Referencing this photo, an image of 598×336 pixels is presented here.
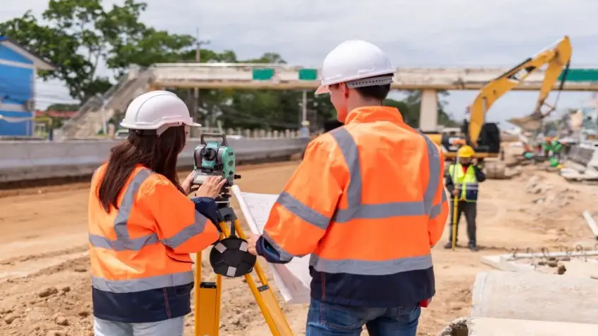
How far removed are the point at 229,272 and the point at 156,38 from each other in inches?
2087

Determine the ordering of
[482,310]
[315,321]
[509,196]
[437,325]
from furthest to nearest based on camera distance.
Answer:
[509,196] → [437,325] → [482,310] → [315,321]

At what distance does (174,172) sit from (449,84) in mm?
37684

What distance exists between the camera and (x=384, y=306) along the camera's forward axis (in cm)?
254

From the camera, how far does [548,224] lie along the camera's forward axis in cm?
1432

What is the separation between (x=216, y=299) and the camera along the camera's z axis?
3.26 meters

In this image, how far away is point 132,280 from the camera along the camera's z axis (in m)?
2.78

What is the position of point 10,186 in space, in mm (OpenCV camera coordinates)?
(-6602, 425, 14226)

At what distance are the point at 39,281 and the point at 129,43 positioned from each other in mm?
46737

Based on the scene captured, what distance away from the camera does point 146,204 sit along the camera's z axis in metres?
2.74

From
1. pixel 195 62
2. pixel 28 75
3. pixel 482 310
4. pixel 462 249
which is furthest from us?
pixel 195 62

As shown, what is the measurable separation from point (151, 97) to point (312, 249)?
110 centimetres

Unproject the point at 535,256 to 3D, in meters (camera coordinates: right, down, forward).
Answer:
(3.18, 1.19, 8.45)

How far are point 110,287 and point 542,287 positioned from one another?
334 centimetres

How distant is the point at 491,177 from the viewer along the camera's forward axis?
88.8ft

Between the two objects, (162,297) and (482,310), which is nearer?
(162,297)

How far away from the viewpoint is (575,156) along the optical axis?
117 ft

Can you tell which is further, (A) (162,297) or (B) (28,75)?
(B) (28,75)

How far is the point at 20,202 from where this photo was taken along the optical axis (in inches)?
500

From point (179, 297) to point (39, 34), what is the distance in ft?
155

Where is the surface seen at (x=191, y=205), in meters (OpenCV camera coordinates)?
(-0.49, 0.17, 2.81)

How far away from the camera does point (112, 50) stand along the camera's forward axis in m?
50.4

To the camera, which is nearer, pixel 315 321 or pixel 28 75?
pixel 315 321
